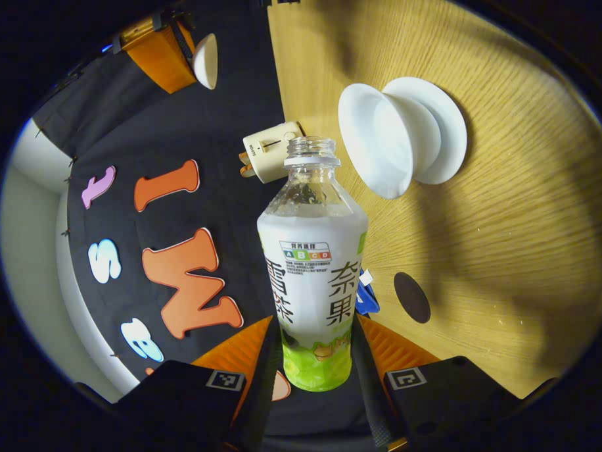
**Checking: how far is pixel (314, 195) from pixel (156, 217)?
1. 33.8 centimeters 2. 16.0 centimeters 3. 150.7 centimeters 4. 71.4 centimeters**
4.

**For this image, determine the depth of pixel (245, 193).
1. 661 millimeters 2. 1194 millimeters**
1.

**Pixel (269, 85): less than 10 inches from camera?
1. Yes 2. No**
2.

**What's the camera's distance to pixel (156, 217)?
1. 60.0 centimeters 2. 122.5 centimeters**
1.

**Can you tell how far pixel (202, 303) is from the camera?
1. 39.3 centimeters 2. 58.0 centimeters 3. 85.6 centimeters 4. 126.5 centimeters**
2.

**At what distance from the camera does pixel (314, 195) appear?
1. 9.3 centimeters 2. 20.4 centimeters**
1.

